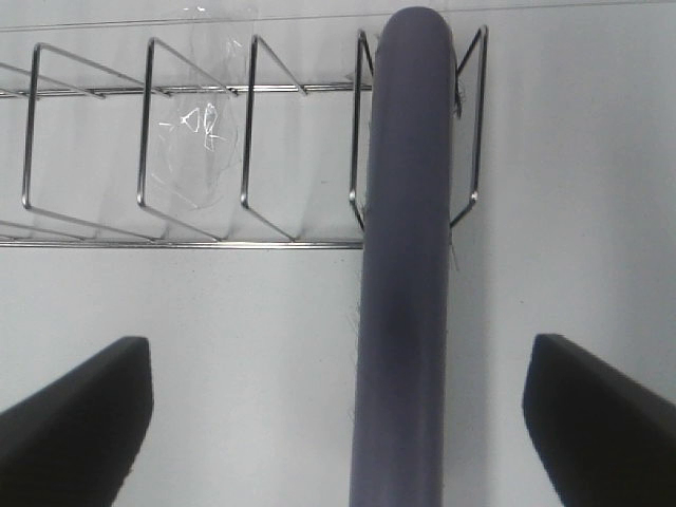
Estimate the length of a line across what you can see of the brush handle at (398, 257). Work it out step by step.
Real size ~ 2.7 cm
Endpoints: (363, 256), (448, 259)
Size in the image = sqrt((448 - 363)**2 + (259 - 256)**2) = 85 px
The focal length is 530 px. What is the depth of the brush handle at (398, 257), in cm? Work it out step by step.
Distance = focal length * real size / size in the image = 530 * 2.7 / 85 = 16.8 cm
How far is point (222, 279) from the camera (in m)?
0.275
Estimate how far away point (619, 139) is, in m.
0.259
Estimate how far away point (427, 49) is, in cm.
17.3
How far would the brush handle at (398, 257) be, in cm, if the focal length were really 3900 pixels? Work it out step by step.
Distance = focal length * real size / size in the image = 3900 * 2.7 / 85 = 123.9 cm
